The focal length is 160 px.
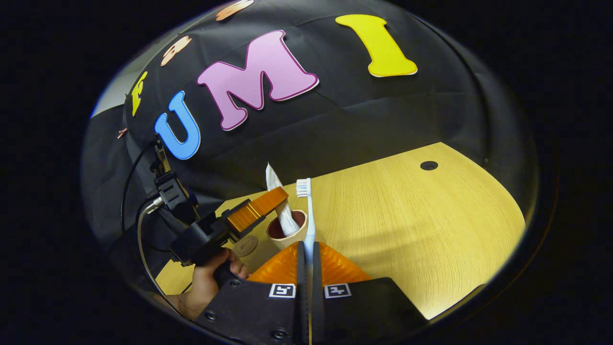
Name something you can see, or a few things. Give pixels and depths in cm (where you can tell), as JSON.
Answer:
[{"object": "cup", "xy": [289, 239], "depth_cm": 19.4}, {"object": "toothpaste", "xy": [283, 206], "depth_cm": 22.8}, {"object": "wooden desktop", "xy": [406, 201], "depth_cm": 26.1}, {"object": "toothbrush", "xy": [309, 215]}]

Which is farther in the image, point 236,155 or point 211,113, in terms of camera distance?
point 236,155

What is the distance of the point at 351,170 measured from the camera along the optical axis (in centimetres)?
50.0

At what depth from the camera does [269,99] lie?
39.0 centimetres

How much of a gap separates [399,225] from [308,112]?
1.294 feet

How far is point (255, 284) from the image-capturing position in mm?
63

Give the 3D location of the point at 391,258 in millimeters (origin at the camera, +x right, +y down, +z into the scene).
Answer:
(124, 136, 171)

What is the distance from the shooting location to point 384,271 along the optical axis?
0.512ft

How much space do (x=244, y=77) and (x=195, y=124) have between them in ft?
0.942

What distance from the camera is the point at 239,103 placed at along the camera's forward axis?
0.399 m

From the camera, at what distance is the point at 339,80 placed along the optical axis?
335 millimetres

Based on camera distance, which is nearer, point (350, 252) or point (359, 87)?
point (350, 252)

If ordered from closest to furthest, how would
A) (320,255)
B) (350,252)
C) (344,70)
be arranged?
1. (320,255)
2. (350,252)
3. (344,70)

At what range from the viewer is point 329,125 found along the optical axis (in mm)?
430

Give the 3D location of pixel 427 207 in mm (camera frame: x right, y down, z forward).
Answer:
(224, 65, 215)

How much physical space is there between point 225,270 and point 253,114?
46.4 centimetres

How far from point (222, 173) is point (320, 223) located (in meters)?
0.521

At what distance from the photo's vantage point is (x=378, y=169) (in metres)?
0.423
